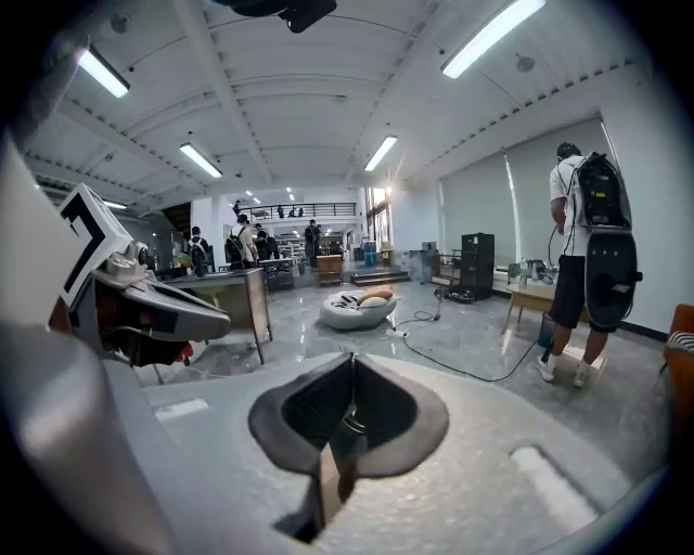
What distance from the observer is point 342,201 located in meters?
7.80

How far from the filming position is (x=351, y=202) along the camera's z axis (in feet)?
25.59

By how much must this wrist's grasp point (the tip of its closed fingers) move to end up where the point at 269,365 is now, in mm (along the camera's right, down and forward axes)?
(-664, 717, 1057)

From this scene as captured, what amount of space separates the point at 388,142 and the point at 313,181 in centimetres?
244.5

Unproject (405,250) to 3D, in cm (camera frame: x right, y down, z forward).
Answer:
(177.0, -70.7, 520.8)

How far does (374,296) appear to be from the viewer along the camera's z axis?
5.950ft

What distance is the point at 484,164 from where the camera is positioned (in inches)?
91.46

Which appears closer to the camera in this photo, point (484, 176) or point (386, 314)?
point (386, 314)

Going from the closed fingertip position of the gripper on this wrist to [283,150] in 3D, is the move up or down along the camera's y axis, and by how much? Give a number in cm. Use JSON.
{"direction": "up", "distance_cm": 240.2}

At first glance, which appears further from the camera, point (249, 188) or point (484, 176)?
point (249, 188)

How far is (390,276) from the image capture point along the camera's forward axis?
4.34 m

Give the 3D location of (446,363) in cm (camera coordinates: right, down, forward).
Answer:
(72.8, 70.0, 105.9)

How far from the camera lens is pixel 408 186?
178.99 inches

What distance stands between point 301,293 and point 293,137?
10.205 ft

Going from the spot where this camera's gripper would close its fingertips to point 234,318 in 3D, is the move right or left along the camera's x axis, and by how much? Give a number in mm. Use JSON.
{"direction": "left", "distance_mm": 1123}

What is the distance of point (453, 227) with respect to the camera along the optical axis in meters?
3.43

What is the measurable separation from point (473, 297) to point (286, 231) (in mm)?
7324

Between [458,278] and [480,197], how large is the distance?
1.75 metres

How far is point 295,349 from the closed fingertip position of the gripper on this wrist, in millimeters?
1563

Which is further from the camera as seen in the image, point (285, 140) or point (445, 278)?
point (445, 278)

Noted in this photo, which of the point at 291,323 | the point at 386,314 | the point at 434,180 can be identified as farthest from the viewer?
the point at 434,180

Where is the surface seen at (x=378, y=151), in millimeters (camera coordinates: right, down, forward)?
(475, -2065, 2401)

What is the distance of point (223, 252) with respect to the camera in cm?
370.8

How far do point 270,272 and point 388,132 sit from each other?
4.20 metres

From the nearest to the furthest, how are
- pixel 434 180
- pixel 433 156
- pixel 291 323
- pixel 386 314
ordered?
pixel 386 314 → pixel 291 323 → pixel 433 156 → pixel 434 180

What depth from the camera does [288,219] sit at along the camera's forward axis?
22.852ft

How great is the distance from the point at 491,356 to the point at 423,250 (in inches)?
116.96
